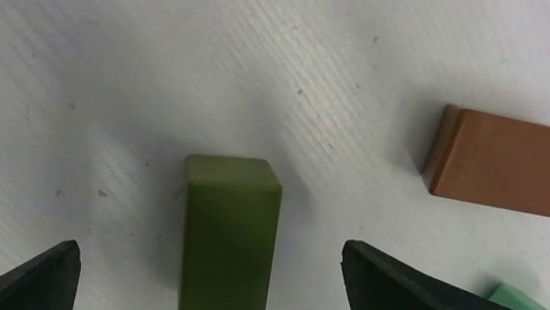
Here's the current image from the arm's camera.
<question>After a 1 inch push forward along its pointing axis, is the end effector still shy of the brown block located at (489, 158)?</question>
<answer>No.</answer>
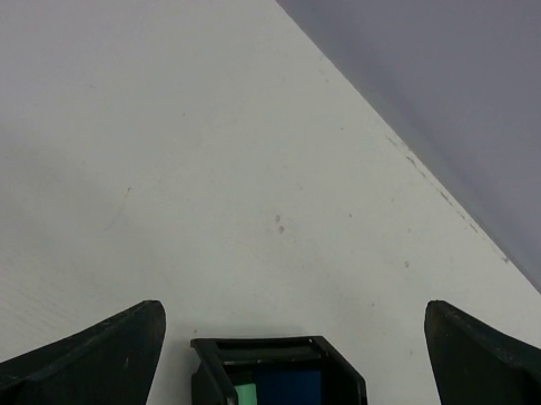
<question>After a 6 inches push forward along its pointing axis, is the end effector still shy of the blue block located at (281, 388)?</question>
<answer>No.</answer>
